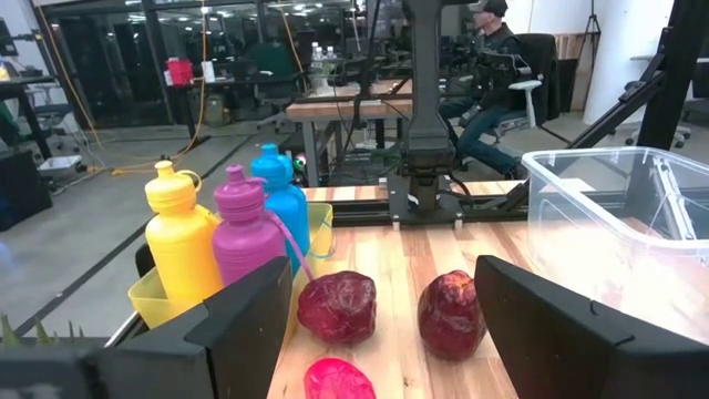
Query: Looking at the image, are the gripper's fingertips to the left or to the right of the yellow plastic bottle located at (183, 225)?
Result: right
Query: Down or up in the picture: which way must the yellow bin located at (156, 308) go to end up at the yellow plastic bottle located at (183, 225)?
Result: up
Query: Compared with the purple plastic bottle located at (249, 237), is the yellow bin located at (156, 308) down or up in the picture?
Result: down
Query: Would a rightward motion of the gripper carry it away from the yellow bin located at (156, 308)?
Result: Yes.
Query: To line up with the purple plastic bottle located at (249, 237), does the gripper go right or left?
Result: left
